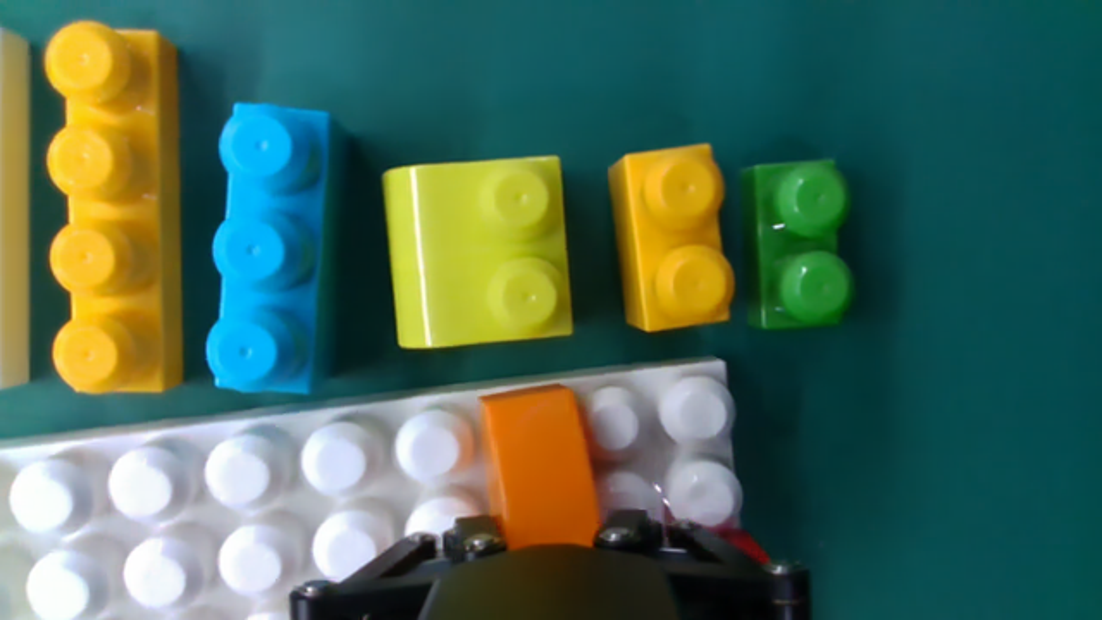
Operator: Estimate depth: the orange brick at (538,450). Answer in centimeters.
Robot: Looks like 22.2 centimeters.
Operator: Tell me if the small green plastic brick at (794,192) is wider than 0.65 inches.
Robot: Yes
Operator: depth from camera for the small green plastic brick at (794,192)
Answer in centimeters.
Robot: It's 28.1 centimeters away.
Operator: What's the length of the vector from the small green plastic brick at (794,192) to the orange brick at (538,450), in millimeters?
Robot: Just about 137 millimeters.
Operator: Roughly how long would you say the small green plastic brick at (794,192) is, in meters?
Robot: Approximately 0.059 meters.
